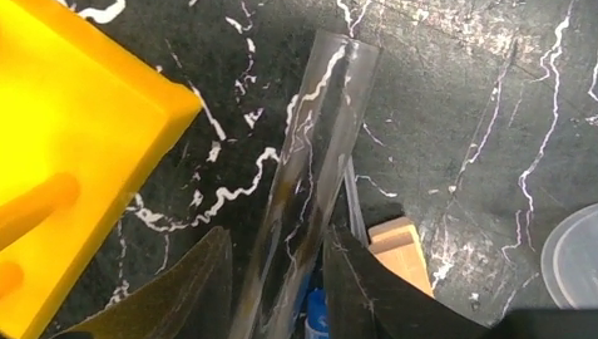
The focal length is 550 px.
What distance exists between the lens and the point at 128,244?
164mm

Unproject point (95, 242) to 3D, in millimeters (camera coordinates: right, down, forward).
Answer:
(-60, 22, 158)

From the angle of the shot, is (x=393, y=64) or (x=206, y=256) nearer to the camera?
(x=206, y=256)

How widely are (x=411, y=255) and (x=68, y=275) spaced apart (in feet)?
0.323

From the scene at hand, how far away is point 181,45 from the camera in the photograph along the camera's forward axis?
0.150m

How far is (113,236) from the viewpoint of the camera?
16.4 centimetres

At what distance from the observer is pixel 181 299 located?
9.2 centimetres

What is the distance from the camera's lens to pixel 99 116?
14.1cm

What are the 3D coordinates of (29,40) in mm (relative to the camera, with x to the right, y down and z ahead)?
(-69, -33, 136)

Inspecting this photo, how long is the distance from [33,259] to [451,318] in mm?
119

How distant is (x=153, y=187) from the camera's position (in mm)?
160

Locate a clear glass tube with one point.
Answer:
(304, 200)

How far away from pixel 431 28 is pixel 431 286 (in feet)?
0.232

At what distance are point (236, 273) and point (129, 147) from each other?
0.051m

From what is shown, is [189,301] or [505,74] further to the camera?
[505,74]

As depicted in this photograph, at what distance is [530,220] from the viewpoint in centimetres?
16.1

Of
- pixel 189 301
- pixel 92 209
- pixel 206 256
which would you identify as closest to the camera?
pixel 189 301

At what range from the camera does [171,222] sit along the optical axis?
162 millimetres
